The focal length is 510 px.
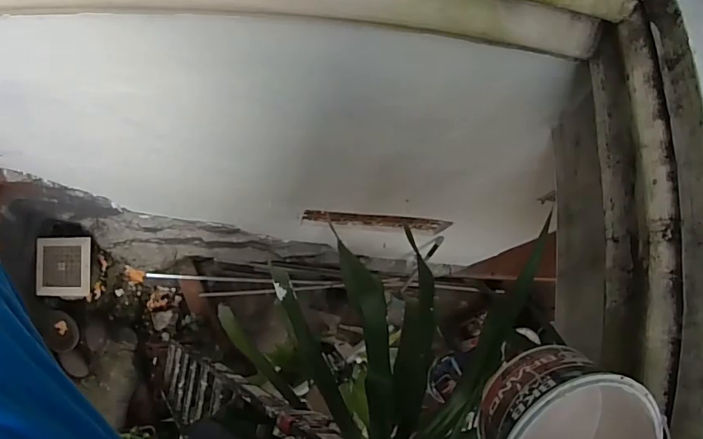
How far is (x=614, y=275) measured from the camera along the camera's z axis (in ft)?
2.07

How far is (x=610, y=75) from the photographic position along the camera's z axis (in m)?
0.65

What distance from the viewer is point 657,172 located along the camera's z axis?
0.51 meters

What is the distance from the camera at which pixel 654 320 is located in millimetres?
495

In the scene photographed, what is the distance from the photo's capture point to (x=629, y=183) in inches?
24.09

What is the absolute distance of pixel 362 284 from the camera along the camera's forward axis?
2.201 ft

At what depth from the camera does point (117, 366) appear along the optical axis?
2625 millimetres
